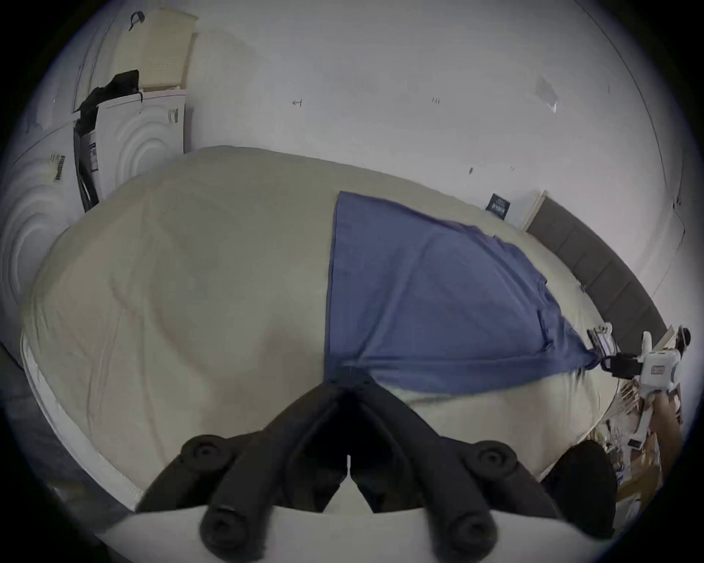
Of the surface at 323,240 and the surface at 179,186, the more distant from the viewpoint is the surface at 179,186.
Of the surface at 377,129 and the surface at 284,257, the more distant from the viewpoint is the surface at 377,129.
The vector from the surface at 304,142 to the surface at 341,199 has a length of 69.4 centimetres.
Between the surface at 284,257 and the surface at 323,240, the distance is 7.5 centimetres.
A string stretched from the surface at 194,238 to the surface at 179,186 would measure 30.1 centimetres.
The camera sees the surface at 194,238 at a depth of 26.2 centimetres.
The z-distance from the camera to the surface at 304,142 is 87.1 centimetres.
